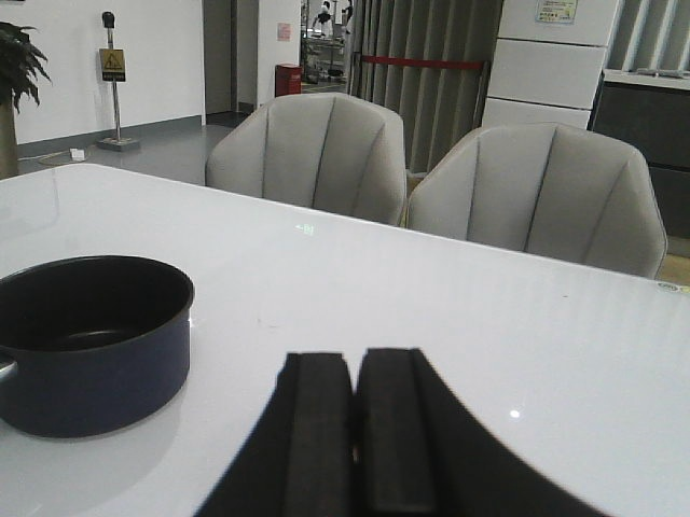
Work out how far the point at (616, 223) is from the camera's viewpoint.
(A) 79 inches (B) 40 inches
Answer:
B
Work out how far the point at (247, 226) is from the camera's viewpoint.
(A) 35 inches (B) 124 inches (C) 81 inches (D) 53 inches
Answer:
A
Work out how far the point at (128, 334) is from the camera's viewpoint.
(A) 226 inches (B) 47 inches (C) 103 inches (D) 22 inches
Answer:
D
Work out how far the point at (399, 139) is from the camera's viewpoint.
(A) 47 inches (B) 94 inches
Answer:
A
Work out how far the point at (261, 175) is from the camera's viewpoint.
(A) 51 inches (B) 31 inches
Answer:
A
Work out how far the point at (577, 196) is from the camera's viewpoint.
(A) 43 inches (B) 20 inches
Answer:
A
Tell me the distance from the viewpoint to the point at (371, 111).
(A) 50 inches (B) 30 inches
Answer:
A
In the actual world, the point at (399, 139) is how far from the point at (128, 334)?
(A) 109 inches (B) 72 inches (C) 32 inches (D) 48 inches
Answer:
C
